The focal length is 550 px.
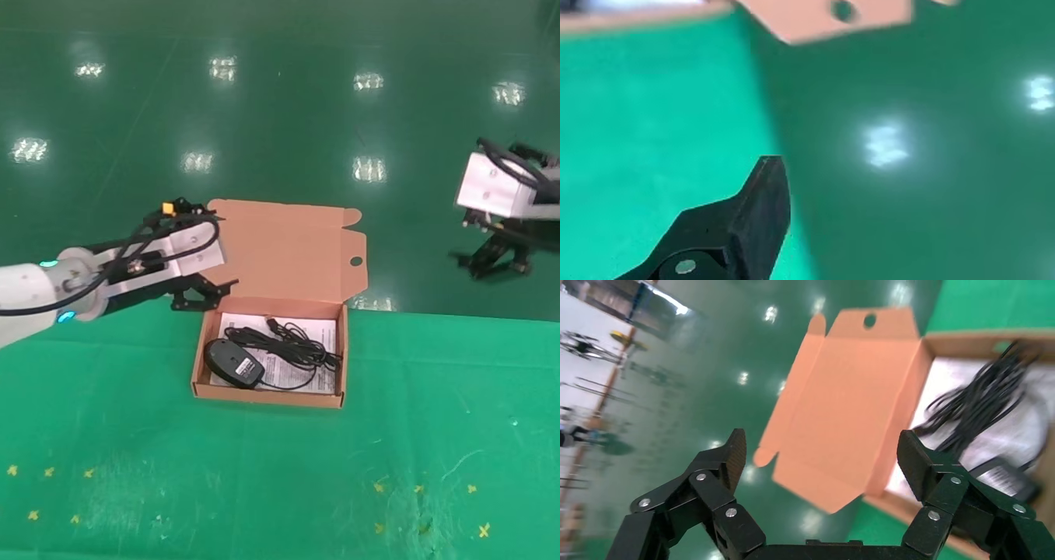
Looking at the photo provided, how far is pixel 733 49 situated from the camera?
1.664 feet

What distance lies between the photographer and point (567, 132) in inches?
17.39

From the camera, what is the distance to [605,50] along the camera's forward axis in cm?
45.8

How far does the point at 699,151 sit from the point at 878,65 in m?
0.209

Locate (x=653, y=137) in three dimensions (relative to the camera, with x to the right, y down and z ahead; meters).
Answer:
(-0.118, -0.002, 0.470)

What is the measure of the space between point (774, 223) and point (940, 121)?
1.689 ft

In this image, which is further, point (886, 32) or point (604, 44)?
point (886, 32)

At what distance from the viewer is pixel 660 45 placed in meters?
0.478

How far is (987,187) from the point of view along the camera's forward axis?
0.658 meters

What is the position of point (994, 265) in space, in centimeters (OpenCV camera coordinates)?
(23.4, 15.9, 65.8)

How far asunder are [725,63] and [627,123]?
96mm

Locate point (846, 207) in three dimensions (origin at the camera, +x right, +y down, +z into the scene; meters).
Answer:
(0.041, 0.068, 0.555)

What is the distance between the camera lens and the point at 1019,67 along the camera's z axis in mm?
702

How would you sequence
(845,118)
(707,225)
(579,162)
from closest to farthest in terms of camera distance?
1. (707,225)
2. (579,162)
3. (845,118)

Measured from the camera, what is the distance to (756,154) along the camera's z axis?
1.679 ft

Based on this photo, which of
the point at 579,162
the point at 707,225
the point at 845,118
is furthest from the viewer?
the point at 845,118

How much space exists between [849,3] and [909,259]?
0.925ft

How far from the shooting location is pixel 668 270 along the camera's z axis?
0.350 ft

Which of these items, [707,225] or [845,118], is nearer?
[707,225]

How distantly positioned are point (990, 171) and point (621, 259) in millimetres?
427

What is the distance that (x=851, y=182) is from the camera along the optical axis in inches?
22.07

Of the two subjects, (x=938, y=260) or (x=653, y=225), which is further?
(x=938, y=260)

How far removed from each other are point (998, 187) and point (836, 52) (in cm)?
28.3
